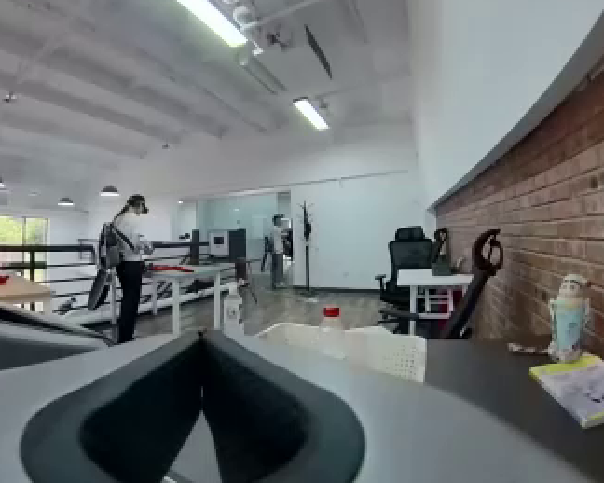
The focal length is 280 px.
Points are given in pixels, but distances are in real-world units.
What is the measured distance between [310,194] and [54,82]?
5.01 meters

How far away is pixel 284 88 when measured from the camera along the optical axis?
308.3 cm

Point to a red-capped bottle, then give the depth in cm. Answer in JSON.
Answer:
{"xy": [329, 319], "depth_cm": 59.6}

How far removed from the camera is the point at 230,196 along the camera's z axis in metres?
5.67

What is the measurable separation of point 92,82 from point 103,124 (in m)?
1.46

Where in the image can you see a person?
[129, 260]

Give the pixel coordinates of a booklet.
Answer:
(593, 386)

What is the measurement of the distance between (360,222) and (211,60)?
377.0 centimetres

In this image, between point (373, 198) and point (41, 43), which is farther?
point (373, 198)

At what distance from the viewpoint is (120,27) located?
6.774ft

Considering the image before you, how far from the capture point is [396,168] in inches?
204.15

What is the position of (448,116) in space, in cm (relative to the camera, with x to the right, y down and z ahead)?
(112.4, -85.5, 198.4)

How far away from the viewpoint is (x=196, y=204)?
17.951 feet

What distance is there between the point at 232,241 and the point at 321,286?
2055mm

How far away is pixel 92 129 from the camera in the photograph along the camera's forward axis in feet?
13.40

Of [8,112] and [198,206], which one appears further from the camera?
[198,206]

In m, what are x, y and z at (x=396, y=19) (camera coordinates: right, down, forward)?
(1.147, -2.192, 2.489)

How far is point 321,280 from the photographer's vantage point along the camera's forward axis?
5.63 m

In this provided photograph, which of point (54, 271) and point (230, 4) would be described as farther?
point (54, 271)

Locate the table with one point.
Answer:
(509, 418)

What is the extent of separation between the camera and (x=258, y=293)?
5.52 m

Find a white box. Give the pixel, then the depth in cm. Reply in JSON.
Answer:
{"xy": [373, 355], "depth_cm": 69.9}
